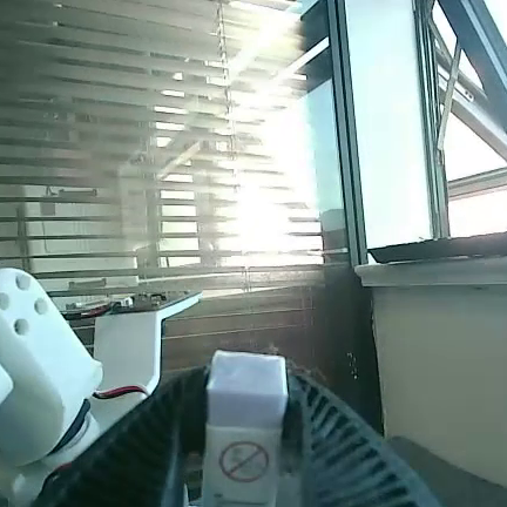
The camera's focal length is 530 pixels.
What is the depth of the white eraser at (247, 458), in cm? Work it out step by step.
Actual size ≈ 1.6 cm
Edge pixels: (203, 456), (279, 460)
Apparent size = sqrt((279 - 203)^2 + (460 - 456)^2) = 76 px
Distance from the camera = focal length * actual size / apparent size = 530 * 1.6 / 76 = 11.2 cm
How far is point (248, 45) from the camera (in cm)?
76.3
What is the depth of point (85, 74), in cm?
65.5
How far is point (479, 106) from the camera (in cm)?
106.1
